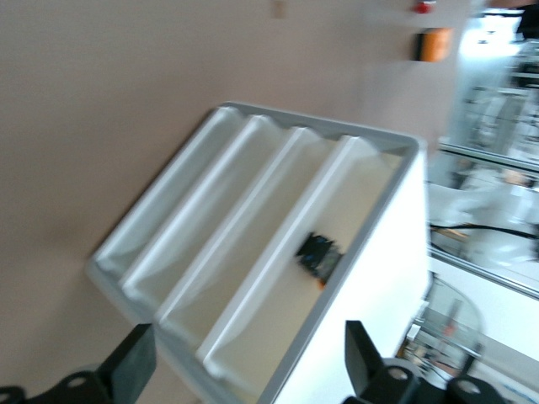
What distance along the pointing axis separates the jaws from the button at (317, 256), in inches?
Counting only the direction the gripper points, the button at (317, 256) is ahead of the jaw tips by 6 inches.
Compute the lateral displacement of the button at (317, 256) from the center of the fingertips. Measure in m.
The off-center distance of the button at (317, 256) from the gripper centerline is 0.06 metres right.
